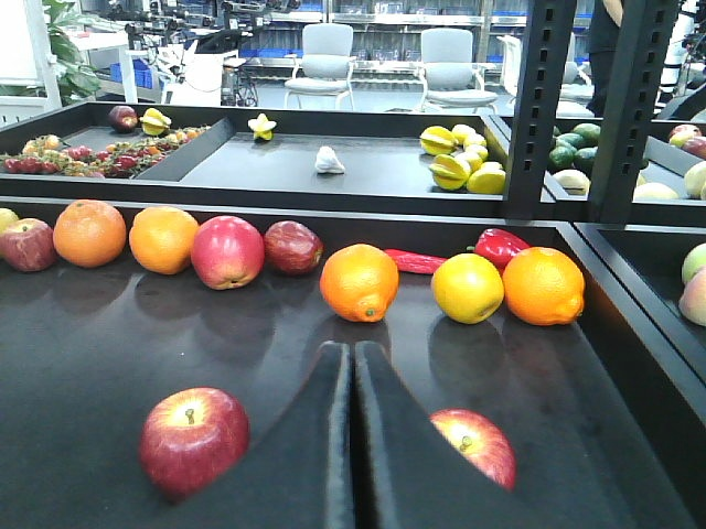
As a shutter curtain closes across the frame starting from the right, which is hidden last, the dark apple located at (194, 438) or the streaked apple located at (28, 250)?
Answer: The streaked apple.
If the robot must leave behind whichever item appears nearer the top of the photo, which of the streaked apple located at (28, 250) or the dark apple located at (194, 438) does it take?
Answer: The dark apple.
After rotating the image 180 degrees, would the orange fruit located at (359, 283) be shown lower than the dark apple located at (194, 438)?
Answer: Yes.
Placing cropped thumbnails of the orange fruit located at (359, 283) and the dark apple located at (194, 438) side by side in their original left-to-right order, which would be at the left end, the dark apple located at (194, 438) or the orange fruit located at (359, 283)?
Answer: The dark apple.
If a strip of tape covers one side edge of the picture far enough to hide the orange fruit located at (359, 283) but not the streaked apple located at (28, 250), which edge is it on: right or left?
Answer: Right.
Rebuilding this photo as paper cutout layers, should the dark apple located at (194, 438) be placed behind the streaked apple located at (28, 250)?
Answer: No.
